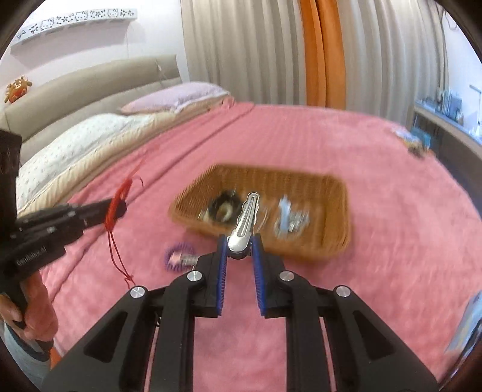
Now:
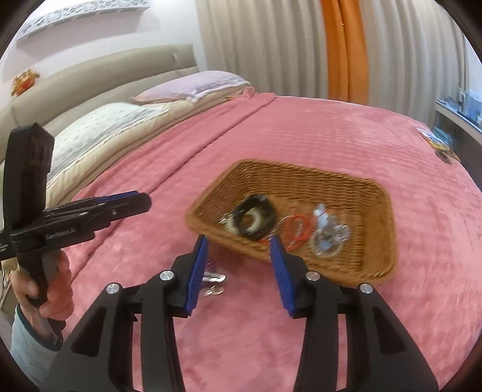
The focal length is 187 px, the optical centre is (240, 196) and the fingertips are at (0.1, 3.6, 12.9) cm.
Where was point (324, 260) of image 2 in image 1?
[286, 242]
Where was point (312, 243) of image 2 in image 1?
[276, 229]
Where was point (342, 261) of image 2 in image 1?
[302, 243]
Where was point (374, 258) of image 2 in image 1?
[331, 240]
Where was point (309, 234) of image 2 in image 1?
[273, 222]
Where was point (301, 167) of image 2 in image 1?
[268, 167]
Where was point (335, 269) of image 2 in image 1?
[295, 249]
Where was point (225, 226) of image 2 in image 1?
[203, 219]
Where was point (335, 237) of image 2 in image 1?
[296, 223]
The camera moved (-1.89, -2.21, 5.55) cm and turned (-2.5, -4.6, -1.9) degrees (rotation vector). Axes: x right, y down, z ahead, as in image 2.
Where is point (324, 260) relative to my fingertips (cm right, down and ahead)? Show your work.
In image 1: (286, 242)
Lens distortion: too large to triangulate
Depth by eye ~ 22.1 cm
Right of the camera ~ 11.3 cm
Down from the camera ~ 8.5 cm
From the fingertips = (right, down, depth) - fingertips = (11.3, 8.5, 22.1) - (0.1, 3.6, 12.9) = (11.2, 4.9, 9.2) cm
Would the fingertips close on that exact spot? no
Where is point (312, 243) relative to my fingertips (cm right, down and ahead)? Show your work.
In image 1: (276, 229)
Lens distortion: too large to triangulate
Depth by eye ~ 23.9 cm
Right of the camera ~ 10.0 cm
Down from the camera ~ 6.6 cm
From the fingertips = (right, down, depth) - fingertips = (10.0, 6.6, 23.9) - (0.1, 3.6, 12.9) = (9.9, 3.0, 11.0) cm
Would the fingertips close on that exact spot? no
